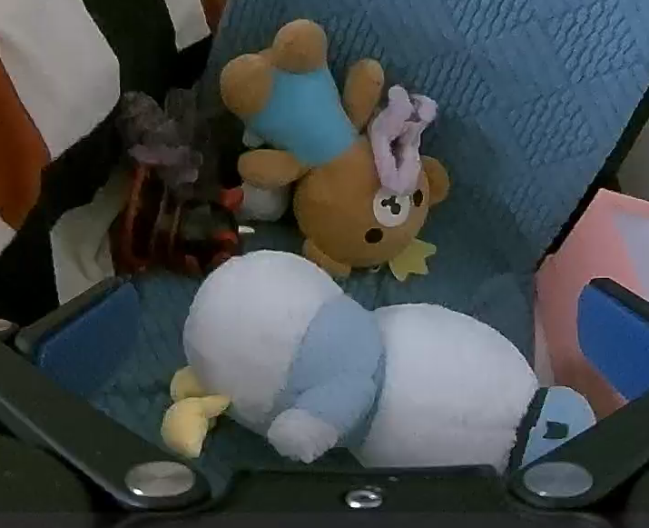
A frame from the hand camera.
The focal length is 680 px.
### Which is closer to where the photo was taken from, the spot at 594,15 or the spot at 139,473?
The spot at 139,473 is nearer the lens.

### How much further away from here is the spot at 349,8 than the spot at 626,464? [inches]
Something like 13.9 inches.

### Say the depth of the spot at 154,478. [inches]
About 2.8 inches from the camera.

